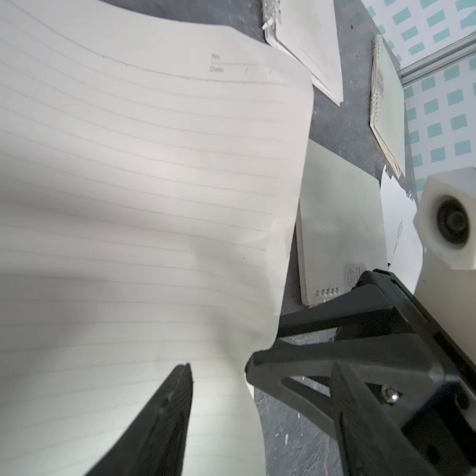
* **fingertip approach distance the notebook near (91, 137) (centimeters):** 6.6
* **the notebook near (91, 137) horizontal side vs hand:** left
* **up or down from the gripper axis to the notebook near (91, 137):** up
